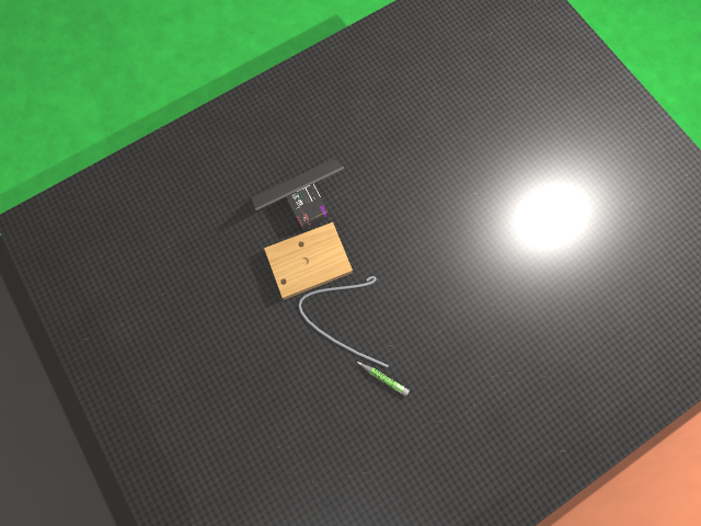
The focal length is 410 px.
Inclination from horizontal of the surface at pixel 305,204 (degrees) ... 0
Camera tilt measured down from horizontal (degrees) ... 77
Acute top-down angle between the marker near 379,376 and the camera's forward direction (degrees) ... 59
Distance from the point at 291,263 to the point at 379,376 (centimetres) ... 25.0
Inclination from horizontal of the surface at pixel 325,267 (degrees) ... 0
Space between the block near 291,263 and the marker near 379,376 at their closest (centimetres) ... 15.1
